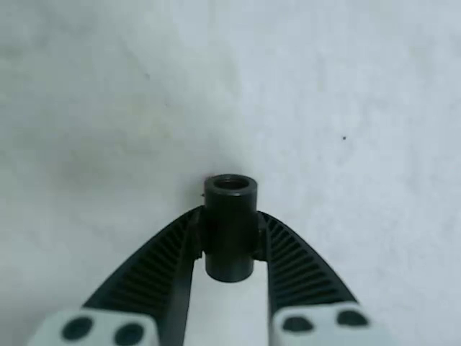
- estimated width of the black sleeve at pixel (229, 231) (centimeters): 2
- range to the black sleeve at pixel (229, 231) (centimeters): 11
